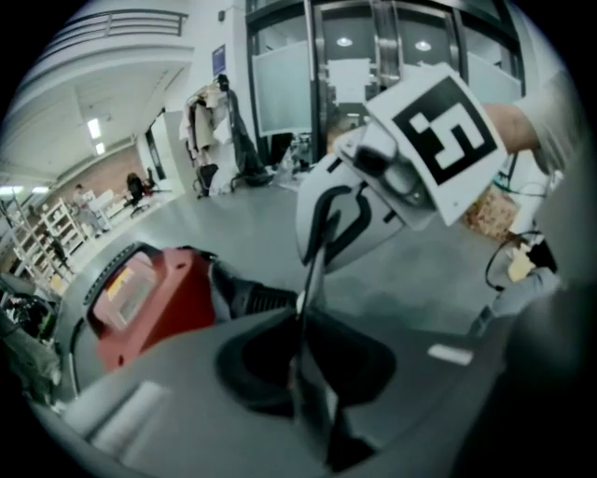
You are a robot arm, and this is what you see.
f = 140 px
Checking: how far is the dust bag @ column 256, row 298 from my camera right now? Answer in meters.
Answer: 0.146
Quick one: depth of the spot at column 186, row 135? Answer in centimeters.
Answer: 136.4
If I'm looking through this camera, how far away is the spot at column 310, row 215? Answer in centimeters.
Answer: 12.7
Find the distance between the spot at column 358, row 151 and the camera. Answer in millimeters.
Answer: 74
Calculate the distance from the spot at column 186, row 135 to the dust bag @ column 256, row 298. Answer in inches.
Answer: 97.8
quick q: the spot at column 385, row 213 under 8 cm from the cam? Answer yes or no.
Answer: no
